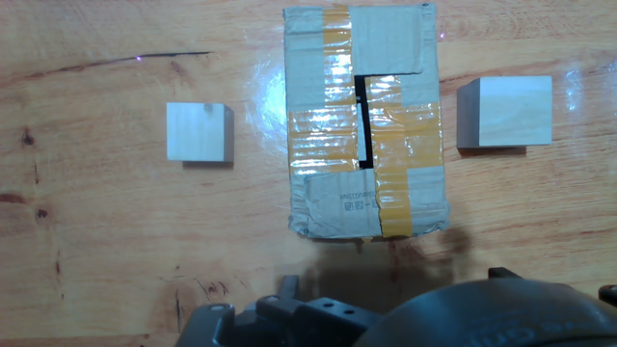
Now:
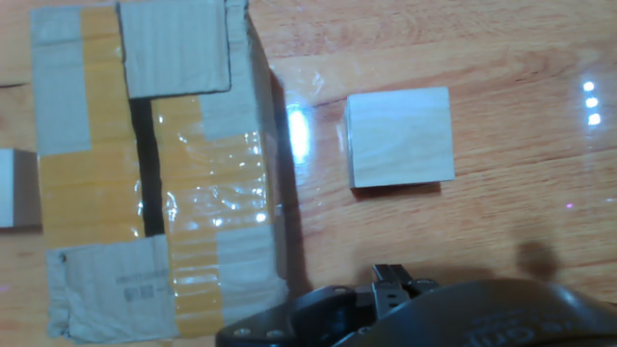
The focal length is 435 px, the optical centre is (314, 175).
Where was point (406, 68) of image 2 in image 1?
[507, 57]
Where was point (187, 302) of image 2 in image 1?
[389, 212]
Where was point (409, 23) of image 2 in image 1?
[512, 22]
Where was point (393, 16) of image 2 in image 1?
[500, 15]
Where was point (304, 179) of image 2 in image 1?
hidden
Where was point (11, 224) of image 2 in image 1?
[222, 158]
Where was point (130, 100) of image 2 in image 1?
[354, 76]
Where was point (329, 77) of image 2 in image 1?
[447, 60]
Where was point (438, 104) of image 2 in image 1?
[543, 89]
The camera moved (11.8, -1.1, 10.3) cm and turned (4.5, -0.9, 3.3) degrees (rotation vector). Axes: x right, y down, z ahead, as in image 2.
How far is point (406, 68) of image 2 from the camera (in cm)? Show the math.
Same point in image 1: (507, 57)
Lens distortion: small
With the camera's turn undone = (507, 57) rotated by (-4.5, 0.9, -3.3) degrees = (505, 81)
Parallax in x = 505 - 406 = 99 px
Pixels from centre = 505 - 314 = 191 px
Depth = (focal length * move right - pixels from centre * move ahead) / parallax = (435 * 11.8 - 191 * 10.3) / 99 = (5133 - 1967.3) / 99 = 3165.7 / 99 = 32.0 cm
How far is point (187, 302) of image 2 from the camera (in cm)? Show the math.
Same point in image 1: (389, 212)
Lens distortion: small
With the camera's turn undone = (389, 212) rotated by (-4.5, 0.9, -3.3) degrees = (400, 242)
Parallax in x = 400 - 187 = 213 px
Pixels from centre = 400 - 314 = 86 px
Depth = (focal length * move right - pixels from centre * move ahead) / parallax = (435 * 11.8 - 86 * 10.3) / 213 = (5133 - 885.8) / 213 = 4247.2 / 213 = 19.9 cm
